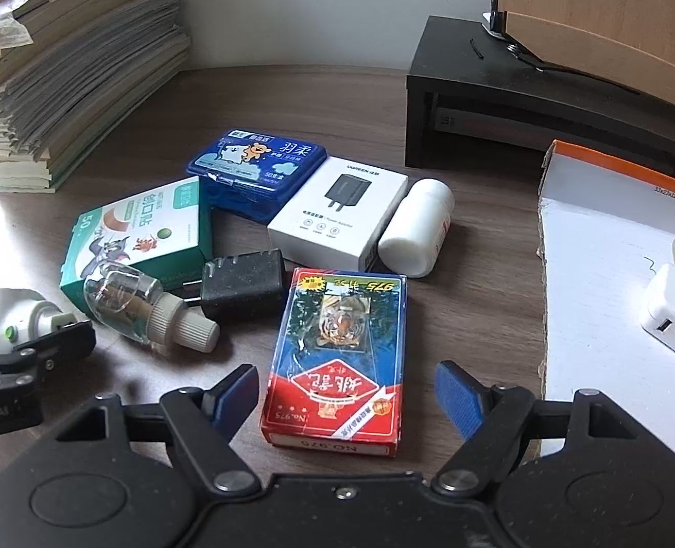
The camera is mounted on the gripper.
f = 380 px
nearer item, the point at (279, 43) vs the point at (462, 0):
The point at (462, 0).
depth reading for the point at (564, 71):
228 mm.
proximity winner the point at (417, 305) vs the point at (247, 236):
The point at (417, 305).
distance the point at (135, 5) to the point at (462, 0):
375 mm.
the point at (135, 5) depth:
322 mm.
the point at (564, 71)–the point at (279, 43) distance:
351 mm.
